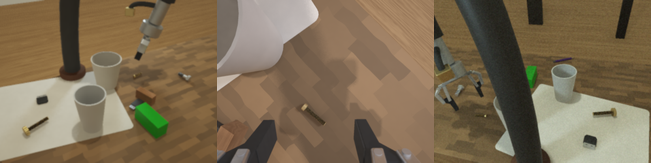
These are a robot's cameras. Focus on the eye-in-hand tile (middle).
up or down in the cam view to aim at the block seen at 231,135 Down
Estimate the gripper-frame move that brings the fingertips to the cup seen at 248,40. Left 49 mm, up 66 mm and forward 17 mm
Does the block seen at 231,135 appear on the right-hand side relative to the gripper? No
